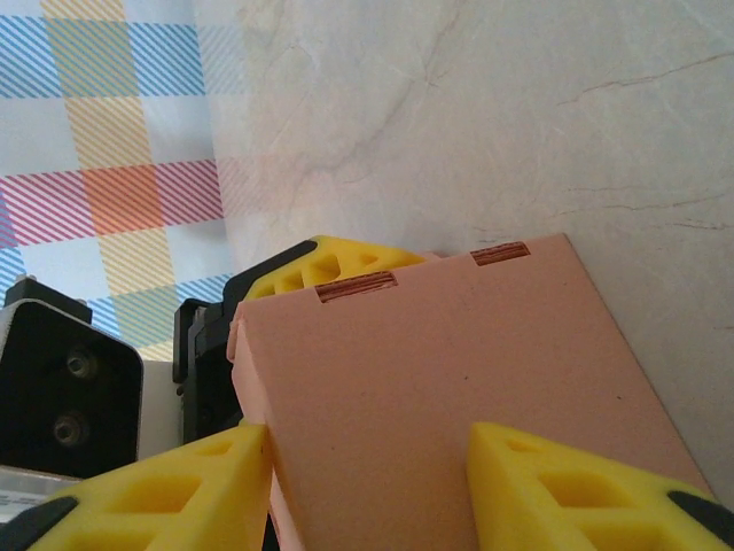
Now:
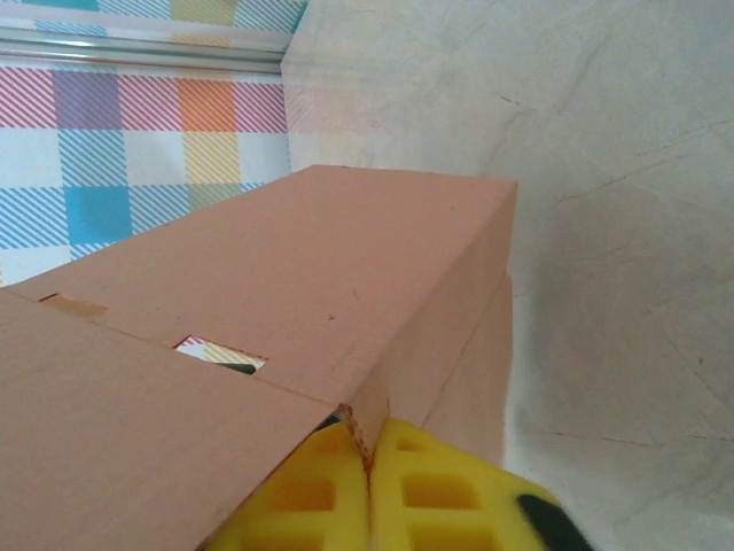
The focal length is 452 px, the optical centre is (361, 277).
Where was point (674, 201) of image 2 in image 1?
out of view
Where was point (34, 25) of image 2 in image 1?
out of view
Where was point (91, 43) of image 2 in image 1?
out of view
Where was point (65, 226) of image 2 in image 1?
out of view
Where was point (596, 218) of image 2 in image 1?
[661, 133]
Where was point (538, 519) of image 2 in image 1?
on the gripper
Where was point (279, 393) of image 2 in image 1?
moved
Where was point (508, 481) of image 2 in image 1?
on the gripper
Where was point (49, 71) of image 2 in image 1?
out of view
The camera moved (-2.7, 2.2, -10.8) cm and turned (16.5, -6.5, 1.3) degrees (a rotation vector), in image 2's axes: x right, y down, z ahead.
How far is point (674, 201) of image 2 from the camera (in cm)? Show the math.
Match in image 1: out of view, so can't triangulate
Estimated depth: about 18.0 cm
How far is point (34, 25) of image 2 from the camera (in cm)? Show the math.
Match in image 1: out of view, so can't triangulate
Estimated depth: about 62.1 cm
